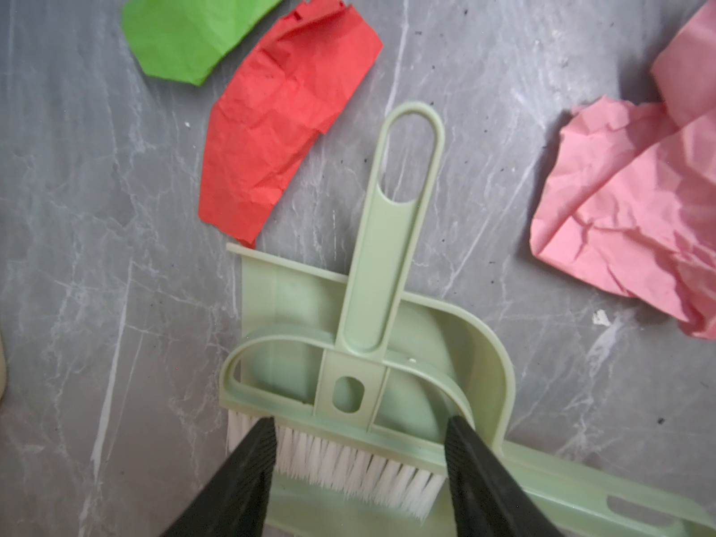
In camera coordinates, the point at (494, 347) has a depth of four inches.
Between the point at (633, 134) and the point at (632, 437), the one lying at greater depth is the point at (632, 437).
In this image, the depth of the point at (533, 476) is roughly four inches.
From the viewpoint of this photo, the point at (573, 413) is five inches away.
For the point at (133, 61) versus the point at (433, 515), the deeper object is the point at (433, 515).
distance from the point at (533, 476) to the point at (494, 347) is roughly two inches
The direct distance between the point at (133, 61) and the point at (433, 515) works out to nine inches.
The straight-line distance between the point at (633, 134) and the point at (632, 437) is five inches.
